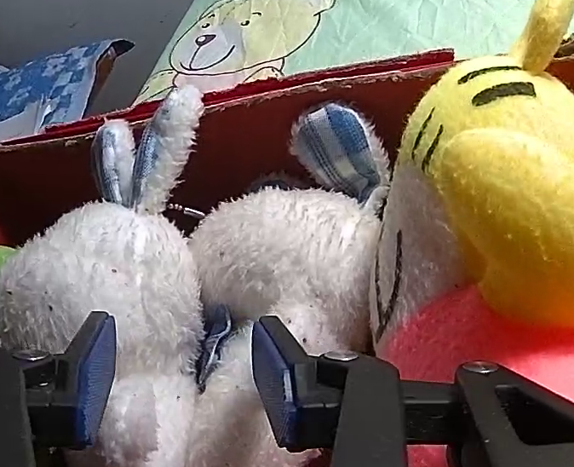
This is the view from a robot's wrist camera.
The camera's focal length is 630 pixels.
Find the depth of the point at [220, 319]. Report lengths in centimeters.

20.5 centimeters.

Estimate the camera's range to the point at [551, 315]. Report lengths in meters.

0.126 meters.

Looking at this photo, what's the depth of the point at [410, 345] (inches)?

5.9 inches.

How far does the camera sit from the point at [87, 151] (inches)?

10.7 inches.

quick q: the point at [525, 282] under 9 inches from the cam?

Yes.

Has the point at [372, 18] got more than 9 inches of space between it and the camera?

Yes.

